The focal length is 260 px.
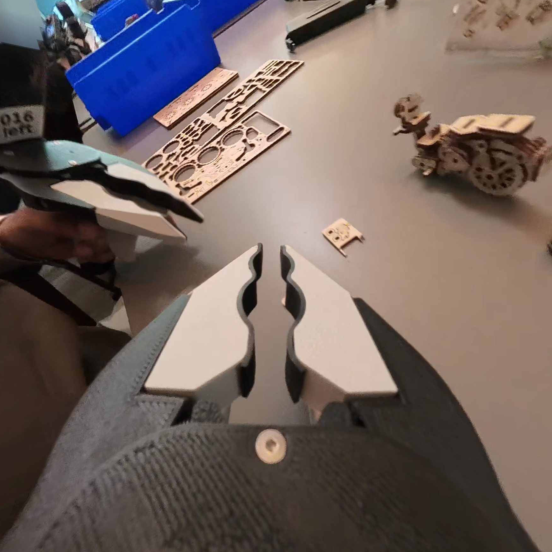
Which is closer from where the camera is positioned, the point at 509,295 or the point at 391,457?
the point at 391,457

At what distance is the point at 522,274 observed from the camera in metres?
0.154

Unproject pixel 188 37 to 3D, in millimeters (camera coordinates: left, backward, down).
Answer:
(165, -467, -451)

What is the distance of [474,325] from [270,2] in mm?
881

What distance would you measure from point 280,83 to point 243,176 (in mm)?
204

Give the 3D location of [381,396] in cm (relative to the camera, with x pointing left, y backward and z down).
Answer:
(-2.6, -6.4, 3.0)

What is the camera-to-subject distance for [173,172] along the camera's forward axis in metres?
0.357

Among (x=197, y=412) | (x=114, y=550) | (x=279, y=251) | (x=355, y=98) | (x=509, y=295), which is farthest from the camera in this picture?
(x=355, y=98)

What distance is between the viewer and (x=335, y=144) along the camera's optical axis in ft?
0.893

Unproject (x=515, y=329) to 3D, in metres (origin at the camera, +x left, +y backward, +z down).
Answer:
(-0.131, -0.143, 0.029)

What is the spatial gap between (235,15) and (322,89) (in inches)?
23.95

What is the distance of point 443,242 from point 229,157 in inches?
10.59

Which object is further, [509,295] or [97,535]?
[509,295]

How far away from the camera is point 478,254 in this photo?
0.553ft

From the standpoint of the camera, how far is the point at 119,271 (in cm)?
29.3

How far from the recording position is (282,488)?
0.045 meters

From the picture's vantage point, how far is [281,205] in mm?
256

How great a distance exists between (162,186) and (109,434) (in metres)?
0.213

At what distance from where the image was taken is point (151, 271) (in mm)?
274

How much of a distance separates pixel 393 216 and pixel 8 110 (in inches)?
11.90

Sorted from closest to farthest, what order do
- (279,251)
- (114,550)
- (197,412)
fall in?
1. (114,550)
2. (197,412)
3. (279,251)

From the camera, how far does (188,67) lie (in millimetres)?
496
